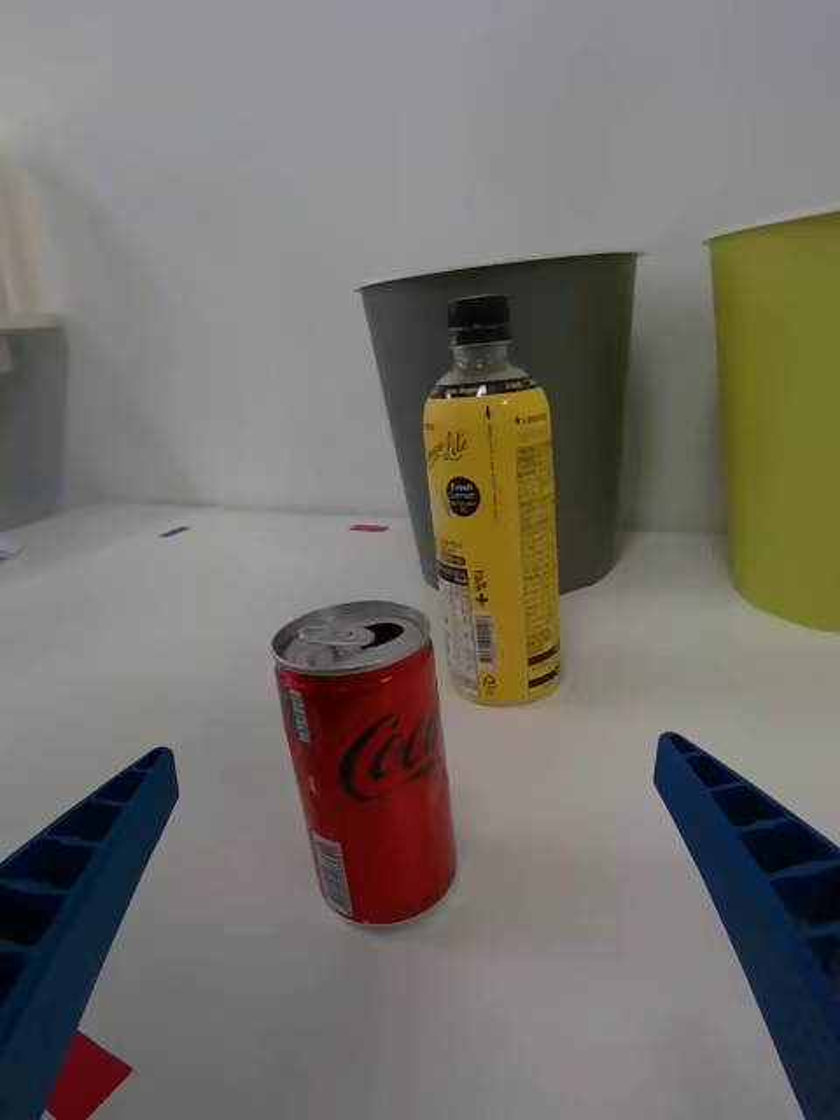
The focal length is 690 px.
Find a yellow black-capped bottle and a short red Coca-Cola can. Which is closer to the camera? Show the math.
Yellow black-capped bottle: at (492, 508), depth: about 32.9 cm
Short red Coca-Cola can: at (368, 762), depth: about 21.4 cm
Comparison: 21.4 < 32.9
Answer: short red Coca-Cola can
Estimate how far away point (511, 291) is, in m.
0.409
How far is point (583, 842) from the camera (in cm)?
27.0
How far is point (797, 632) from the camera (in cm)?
41.0
